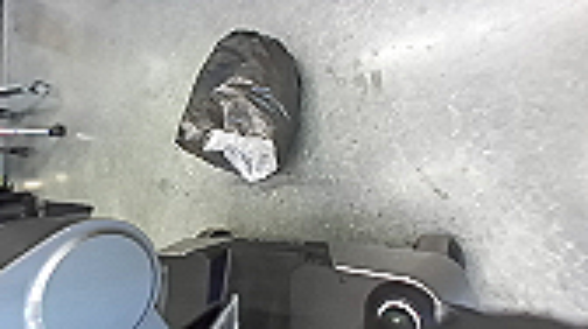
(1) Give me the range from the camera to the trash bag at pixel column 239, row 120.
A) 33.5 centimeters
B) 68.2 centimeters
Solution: B
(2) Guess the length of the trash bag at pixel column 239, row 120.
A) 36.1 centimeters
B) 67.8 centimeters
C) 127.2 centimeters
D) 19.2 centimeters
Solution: A
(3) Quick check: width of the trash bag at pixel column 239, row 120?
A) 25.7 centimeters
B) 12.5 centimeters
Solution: A
